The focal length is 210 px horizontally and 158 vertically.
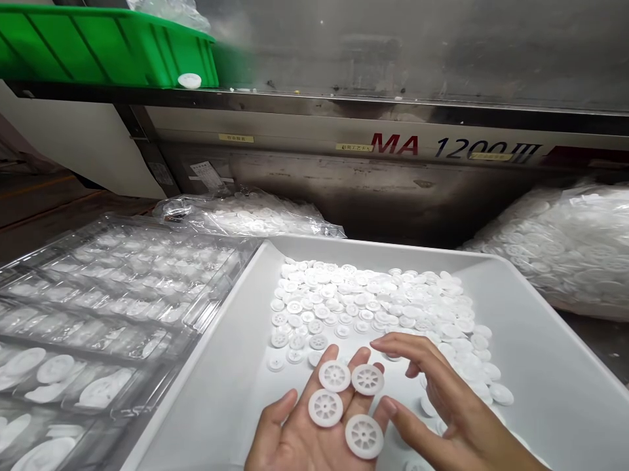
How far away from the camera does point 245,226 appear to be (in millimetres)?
410

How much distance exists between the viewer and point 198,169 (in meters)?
0.499

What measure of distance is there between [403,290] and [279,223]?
12.08 inches

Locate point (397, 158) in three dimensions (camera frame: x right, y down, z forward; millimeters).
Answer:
(175, -215, 444)

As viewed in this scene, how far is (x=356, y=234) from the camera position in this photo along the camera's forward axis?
64.9cm

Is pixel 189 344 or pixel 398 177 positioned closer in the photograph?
pixel 189 344

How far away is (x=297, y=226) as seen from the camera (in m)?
0.437

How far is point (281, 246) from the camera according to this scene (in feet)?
1.481

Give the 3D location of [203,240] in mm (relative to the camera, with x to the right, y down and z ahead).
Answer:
(-210, 11, 395)

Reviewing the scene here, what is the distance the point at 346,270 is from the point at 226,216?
291 millimetres

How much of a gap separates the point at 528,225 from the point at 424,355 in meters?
0.395

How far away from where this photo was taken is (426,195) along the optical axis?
0.507 meters

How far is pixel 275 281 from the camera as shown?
1.364ft

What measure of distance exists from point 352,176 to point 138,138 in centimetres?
48.3

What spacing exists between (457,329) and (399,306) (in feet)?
0.317

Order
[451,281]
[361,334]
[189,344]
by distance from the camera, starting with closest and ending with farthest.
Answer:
1. [189,344]
2. [361,334]
3. [451,281]

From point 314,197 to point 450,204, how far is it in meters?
0.342

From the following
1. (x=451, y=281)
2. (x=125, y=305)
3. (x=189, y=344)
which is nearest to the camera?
(x=189, y=344)

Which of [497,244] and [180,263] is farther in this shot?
[497,244]

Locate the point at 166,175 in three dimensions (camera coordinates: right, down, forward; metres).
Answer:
(-0.371, -0.199, 0.520)

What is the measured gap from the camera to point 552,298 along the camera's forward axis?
38.2 cm

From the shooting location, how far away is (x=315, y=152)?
0.444m

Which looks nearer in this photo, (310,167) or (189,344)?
(189,344)
